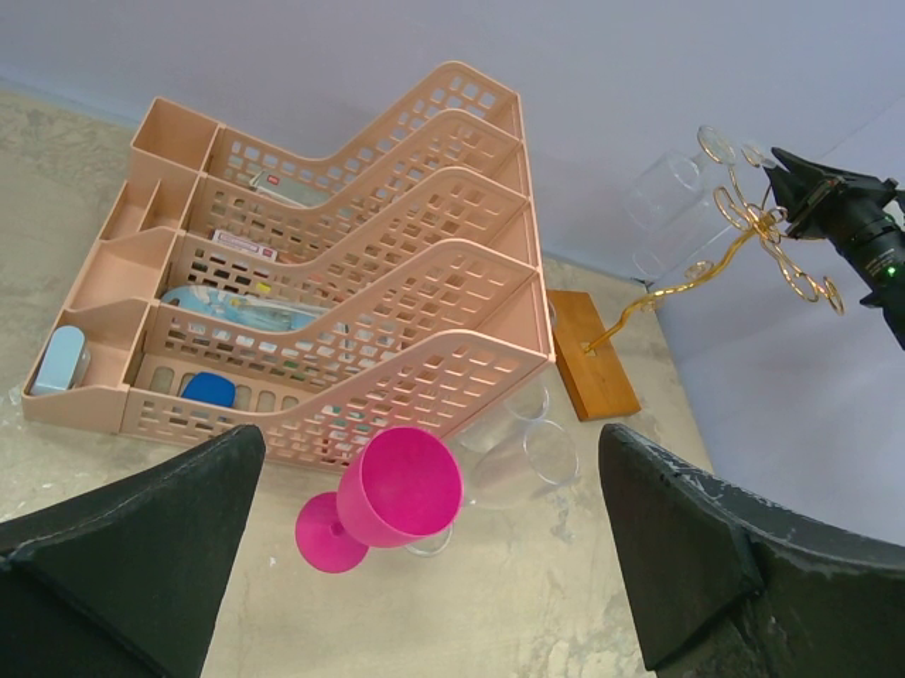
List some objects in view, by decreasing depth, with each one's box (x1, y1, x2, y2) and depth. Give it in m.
clear drinking glass: [634, 195, 731, 282]; 1.026 m
clear drinking glass: [622, 126, 735, 232]; 0.875 m
small white box: [211, 229, 277, 263]; 0.591 m
beige plastic organizer: [23, 64, 553, 470]; 0.507 m
clear drinking glass: [457, 379, 550, 453]; 0.501 m
blue plastic object: [181, 371, 236, 408]; 0.494 m
clear drinking glass: [465, 420, 578, 509]; 0.450 m
pink plastic goblet: [296, 427, 464, 573]; 0.448 m
blue plastic object: [30, 326, 90, 396]; 0.427 m

